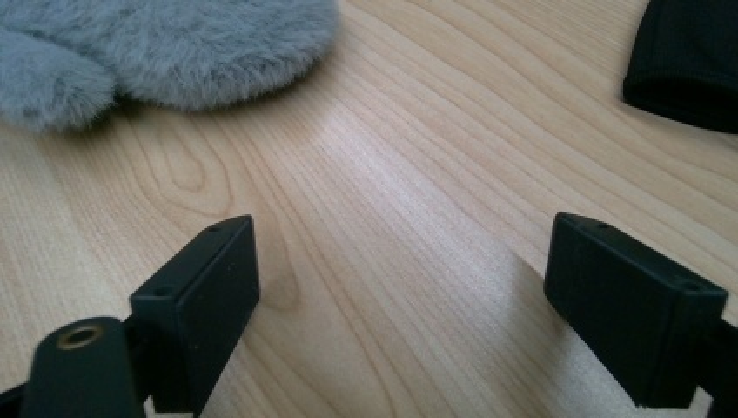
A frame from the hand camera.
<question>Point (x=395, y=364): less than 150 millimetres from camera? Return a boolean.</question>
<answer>True</answer>
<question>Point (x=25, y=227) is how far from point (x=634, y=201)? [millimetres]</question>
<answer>~185 millimetres.</answer>
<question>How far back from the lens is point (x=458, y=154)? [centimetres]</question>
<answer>~12.5 centimetres.</answer>
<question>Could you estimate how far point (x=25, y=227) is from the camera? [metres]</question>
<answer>~0.111 metres.</answer>
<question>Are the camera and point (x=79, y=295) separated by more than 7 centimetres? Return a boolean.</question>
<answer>True</answer>
